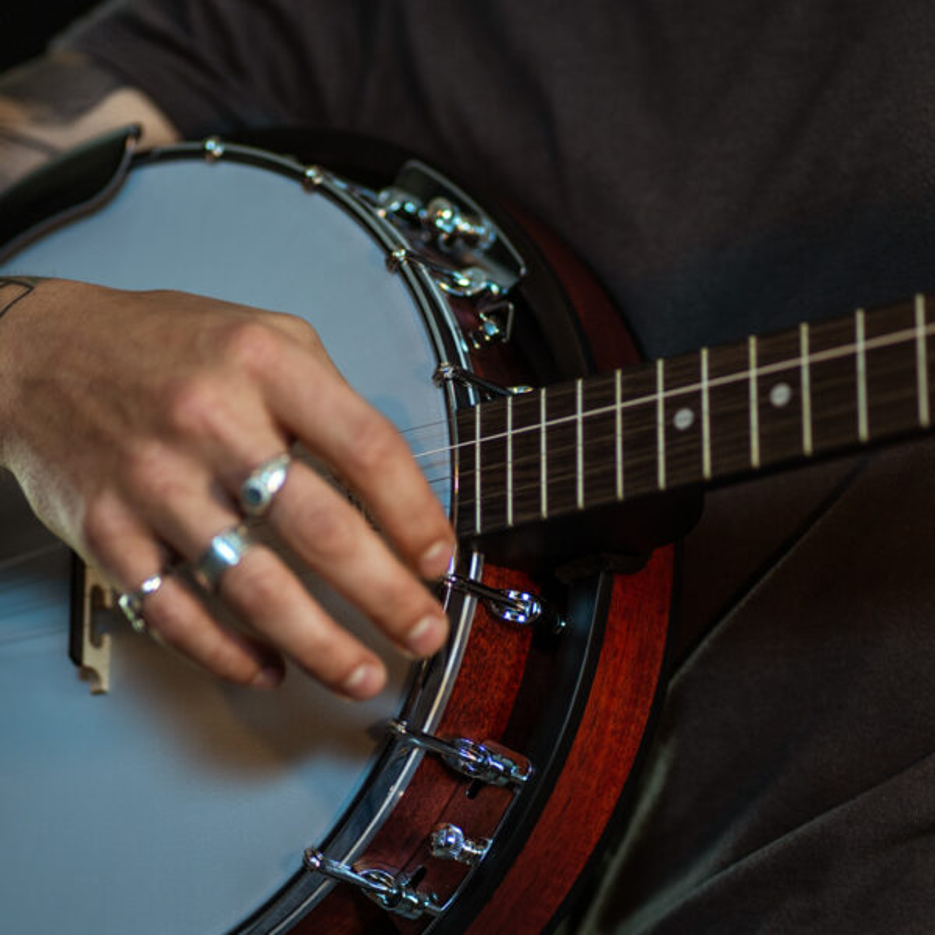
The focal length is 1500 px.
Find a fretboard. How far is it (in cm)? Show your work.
Position in the image: (695, 418)
Endpoints: (462, 479), (934, 357)
Size in the image = √((934 - 462)² + (479 - 357)²) = 488 px
Actual size ≈ 15.9 cm
Depth = focal length · actual size / size in the image = 1500 · 15.9 / 488 = 48.9 cm
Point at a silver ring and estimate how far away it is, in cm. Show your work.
Position in the image: (264, 485)
Endpoints: (245, 511), (285, 454)
Size in the image = √((285 - 245)² + (511 - 454)²) = 70 px
Actual size ≈ 2.3 cm
Depth = focal length · actual size / size in the image = 1500 · 2.3 / 70 = 49.3 cm
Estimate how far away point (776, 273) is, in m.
0.685
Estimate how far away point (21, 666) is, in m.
0.666
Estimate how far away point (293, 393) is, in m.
0.492
